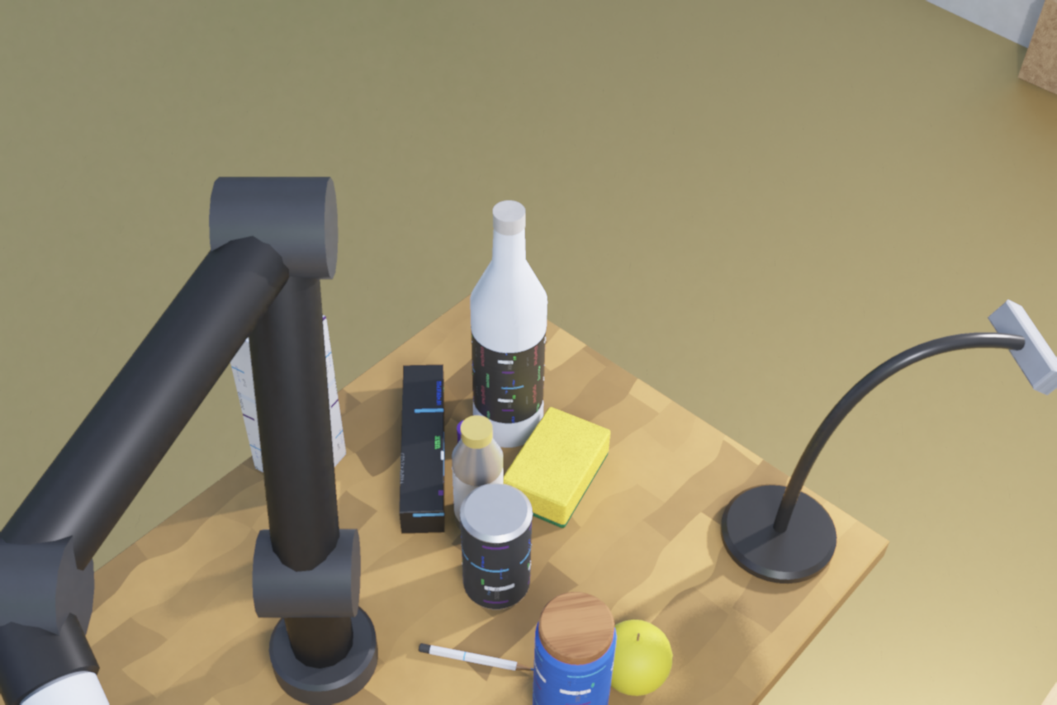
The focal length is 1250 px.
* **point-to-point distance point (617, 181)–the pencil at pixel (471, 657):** 5.8 ft
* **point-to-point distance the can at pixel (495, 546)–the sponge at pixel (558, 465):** 0.6 ft
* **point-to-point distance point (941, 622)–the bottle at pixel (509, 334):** 3.8 ft
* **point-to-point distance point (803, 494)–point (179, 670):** 2.1 ft
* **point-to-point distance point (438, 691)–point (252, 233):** 1.6 ft
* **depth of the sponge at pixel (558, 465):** 4.2 ft
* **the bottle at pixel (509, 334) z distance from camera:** 4.0 ft
